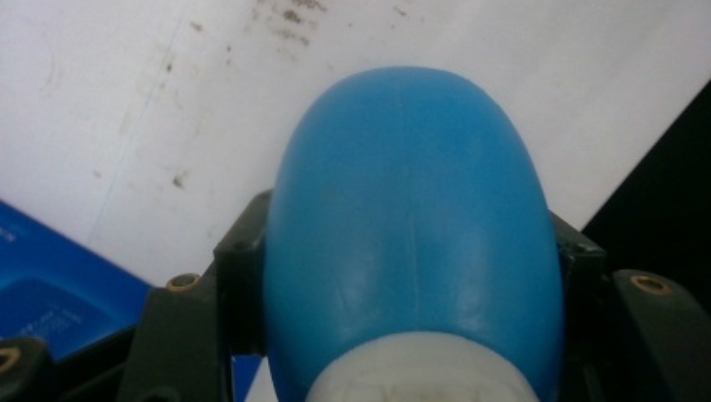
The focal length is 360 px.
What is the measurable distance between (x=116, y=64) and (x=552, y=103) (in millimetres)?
282

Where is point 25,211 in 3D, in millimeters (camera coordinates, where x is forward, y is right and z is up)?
(264, -241, -8)

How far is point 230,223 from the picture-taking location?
0.260m

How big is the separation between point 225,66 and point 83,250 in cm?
17.4

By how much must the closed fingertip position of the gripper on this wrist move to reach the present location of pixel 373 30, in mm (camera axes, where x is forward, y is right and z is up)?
(111, 1, 111)

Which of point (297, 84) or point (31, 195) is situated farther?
point (31, 195)

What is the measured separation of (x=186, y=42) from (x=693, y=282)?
0.446 m

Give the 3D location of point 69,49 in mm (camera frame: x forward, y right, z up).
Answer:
(233, -184, 98)

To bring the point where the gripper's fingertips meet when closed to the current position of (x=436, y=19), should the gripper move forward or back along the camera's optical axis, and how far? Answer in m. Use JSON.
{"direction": "forward", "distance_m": 0.107}

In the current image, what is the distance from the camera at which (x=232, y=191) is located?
25.4 cm

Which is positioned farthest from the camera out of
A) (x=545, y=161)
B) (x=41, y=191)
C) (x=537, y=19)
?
(x=41, y=191)

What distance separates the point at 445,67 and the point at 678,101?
14.8cm

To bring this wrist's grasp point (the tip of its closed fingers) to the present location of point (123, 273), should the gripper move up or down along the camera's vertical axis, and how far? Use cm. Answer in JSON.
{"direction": "down", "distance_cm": 4.9}

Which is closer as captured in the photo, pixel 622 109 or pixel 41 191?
pixel 622 109

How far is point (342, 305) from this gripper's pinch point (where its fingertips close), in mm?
52

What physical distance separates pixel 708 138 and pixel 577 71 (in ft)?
0.447

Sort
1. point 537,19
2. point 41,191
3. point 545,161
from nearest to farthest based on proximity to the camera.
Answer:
1. point 537,19
2. point 545,161
3. point 41,191

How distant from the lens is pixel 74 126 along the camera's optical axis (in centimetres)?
24.6

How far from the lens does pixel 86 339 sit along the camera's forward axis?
220mm

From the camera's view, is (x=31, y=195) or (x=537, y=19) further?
(x=31, y=195)

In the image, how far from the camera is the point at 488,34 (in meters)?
0.221

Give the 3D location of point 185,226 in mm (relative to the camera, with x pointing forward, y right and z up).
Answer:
(262, -122, -19)

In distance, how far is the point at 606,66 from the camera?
223 millimetres

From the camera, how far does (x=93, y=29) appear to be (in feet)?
0.752

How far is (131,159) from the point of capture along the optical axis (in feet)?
0.823

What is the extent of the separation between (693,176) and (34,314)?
468 mm

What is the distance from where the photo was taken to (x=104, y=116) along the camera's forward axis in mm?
243
